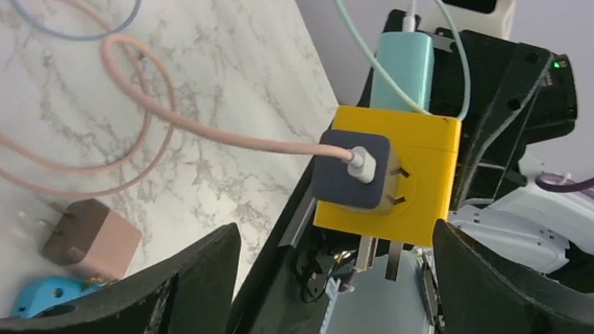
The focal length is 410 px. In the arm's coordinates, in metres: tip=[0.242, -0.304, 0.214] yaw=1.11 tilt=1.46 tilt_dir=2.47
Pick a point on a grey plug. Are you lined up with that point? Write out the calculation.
Grey plug: pixel (354, 167)
Where the gripper would land, going straight down: (38, 287)
Offset right in the image ≈ -0.012 m (measured in the arm's xy plane; from this camera angle, the point appears right of the landing spot)
Offset up in the image ≈ 0.017 m
Image right, in the arm's axes = (cos(yaw), sin(yaw)) = (cos(1.11), sin(1.11)) = (0.445, 0.896)
Image up, in the arm's axes = (-sin(yaw), cos(yaw)) = (-0.896, 0.445)
Move = offset right * image right + offset up * image up = -0.012 * (0.445, 0.896) + 0.017 * (-0.896, 0.445) = (-0.021, -0.003) m
New position = tip + move = (0.242, -0.304) + (-0.021, -0.003) = (0.221, -0.307) m
Length of the move = sqrt((-0.021)^2 + (-0.003)^2) = 0.021 m
Lined up (within 0.02 m)? 0.021 >= 0.02, so no
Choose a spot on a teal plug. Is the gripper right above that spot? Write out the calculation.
Teal plug: pixel (404, 70)
Where the gripper would land, going straight down: (38, 287)
Offset right in the image ≈ 0.027 m
Offset up in the image ≈ 0.086 m
Image right, in the arm's axes = (cos(yaw), sin(yaw)) = (cos(1.11), sin(1.11)) = (0.445, 0.896)
Image up, in the arm's axes = (-sin(yaw), cos(yaw)) = (-0.896, 0.445)
Move = offset right * image right + offset up * image up = 0.027 * (0.445, 0.896) + 0.086 * (-0.896, 0.445) = (-0.065, 0.062) m
New position = tip + move = (0.242, -0.304) + (-0.065, 0.062) = (0.177, -0.242) m
Length of the move = sqrt((-0.065)^2 + 0.062^2) = 0.090 m
Lined up (within 0.02 m)? 0.090 >= 0.02, so no
